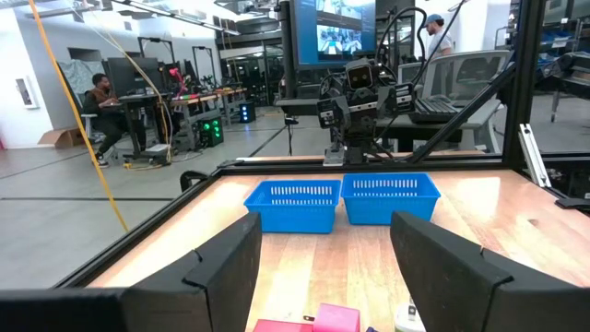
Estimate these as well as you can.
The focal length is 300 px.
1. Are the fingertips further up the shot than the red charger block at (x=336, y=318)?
Yes
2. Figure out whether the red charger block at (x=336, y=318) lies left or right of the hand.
right
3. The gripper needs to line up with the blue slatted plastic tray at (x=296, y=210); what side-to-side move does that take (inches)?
0.5 left
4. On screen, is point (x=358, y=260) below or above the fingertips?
Below
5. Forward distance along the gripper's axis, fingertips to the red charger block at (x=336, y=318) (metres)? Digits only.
0.121
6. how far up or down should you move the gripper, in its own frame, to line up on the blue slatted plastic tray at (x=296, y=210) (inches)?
6.4 down
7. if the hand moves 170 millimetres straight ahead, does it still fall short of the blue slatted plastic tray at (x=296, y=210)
Yes
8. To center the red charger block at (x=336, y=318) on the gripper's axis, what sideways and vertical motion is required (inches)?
1.1 right, 6.9 down
